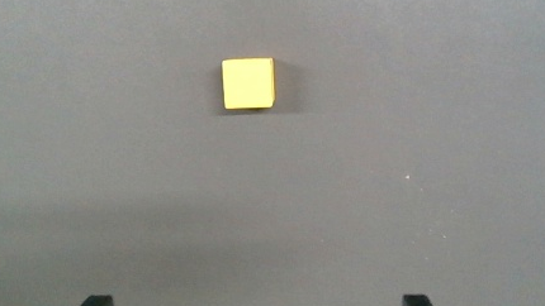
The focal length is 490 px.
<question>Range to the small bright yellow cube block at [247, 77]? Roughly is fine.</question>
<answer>~50 cm.</answer>
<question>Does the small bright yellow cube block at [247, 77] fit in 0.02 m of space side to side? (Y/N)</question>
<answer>N.</answer>
